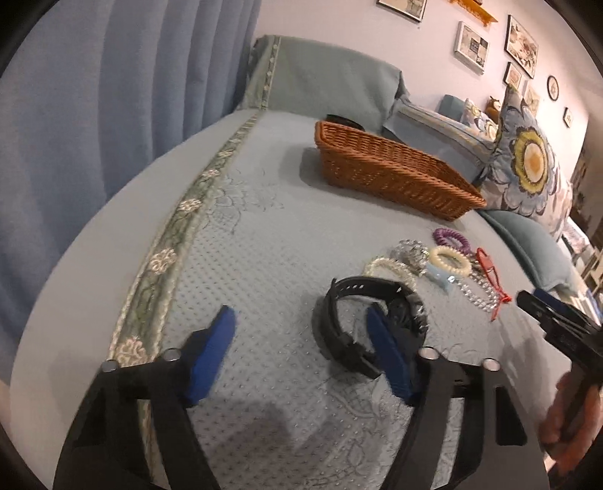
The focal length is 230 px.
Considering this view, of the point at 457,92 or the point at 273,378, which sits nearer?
the point at 273,378

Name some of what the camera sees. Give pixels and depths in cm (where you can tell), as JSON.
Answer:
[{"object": "blue curtain", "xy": [94, 113]}, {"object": "brown wicker basket", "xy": [392, 170], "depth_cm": 26.1}, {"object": "black watch", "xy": [335, 329], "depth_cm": 13.2}]

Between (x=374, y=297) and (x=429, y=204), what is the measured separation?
0.226 metres

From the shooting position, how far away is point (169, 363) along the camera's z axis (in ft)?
0.208

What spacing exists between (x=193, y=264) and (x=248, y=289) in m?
0.051

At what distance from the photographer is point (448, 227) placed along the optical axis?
1.033ft

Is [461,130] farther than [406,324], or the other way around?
[461,130]

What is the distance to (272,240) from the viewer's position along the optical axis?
0.680 feet

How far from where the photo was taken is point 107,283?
13.9 cm

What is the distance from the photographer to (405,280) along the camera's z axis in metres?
0.201

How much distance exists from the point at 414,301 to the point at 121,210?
313 millimetres

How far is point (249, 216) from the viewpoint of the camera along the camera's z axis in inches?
9.01

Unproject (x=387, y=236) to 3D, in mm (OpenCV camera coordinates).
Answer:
(98, -15, 251)

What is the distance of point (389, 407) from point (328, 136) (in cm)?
42.9

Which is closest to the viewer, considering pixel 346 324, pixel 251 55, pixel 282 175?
pixel 346 324

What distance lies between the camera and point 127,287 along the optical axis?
0.465ft

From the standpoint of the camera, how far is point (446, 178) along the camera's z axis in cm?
39.0

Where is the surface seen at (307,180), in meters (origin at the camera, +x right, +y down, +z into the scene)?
(0.009, -0.098, 0.319)
